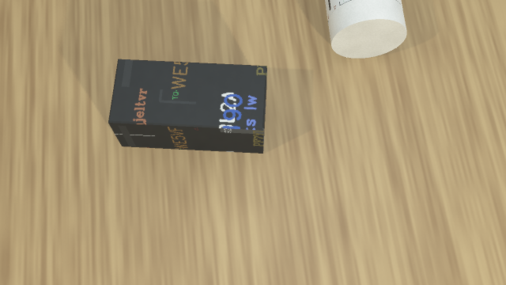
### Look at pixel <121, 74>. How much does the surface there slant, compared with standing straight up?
Approx. 89°

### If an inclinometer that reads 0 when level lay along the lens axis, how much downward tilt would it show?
Approx. 69°

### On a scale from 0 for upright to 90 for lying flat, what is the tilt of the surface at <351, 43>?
Approx. 0°

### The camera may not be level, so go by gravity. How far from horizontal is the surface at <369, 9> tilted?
Approx. 6°

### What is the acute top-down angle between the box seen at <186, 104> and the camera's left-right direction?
Approx. 3°

